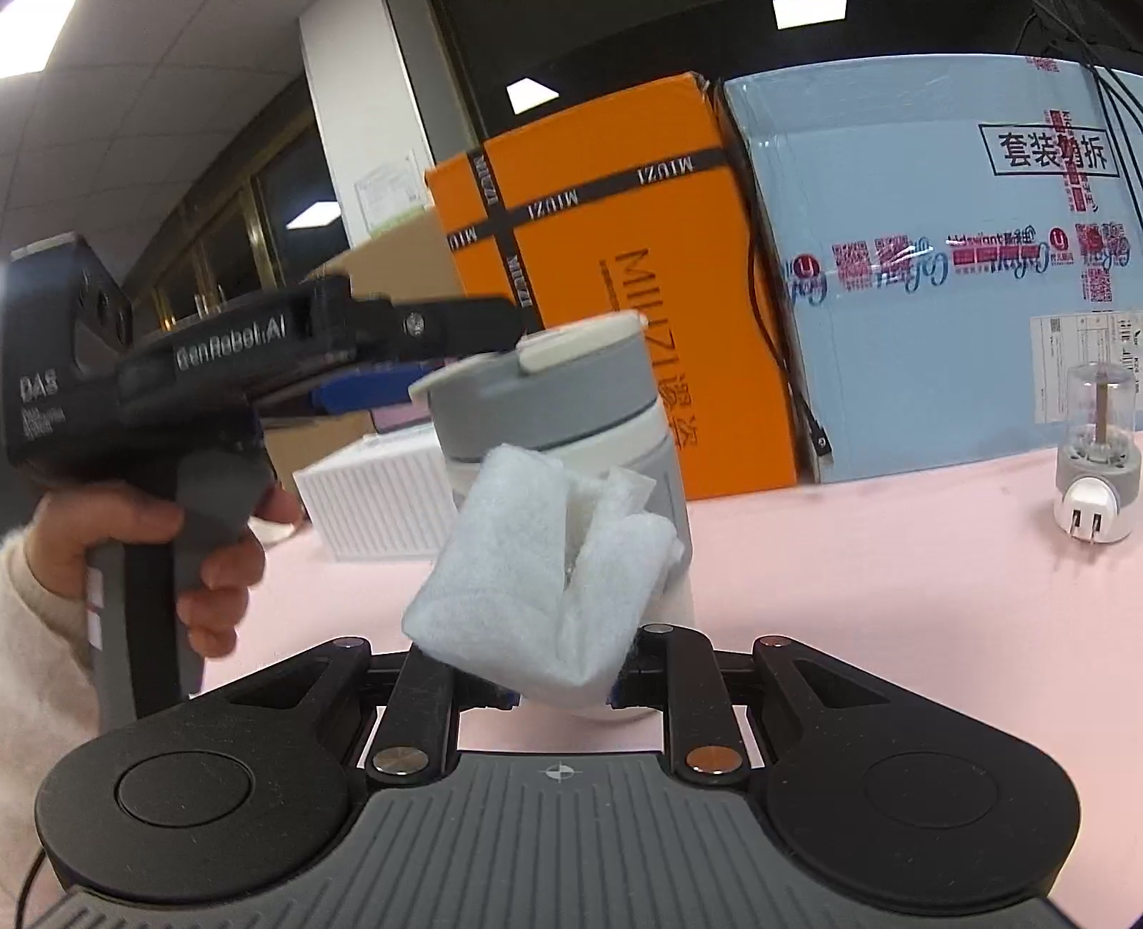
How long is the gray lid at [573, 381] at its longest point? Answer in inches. approx. 2.8 inches
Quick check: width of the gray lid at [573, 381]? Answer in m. approx. 0.033 metres
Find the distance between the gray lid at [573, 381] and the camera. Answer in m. approx. 0.152 metres
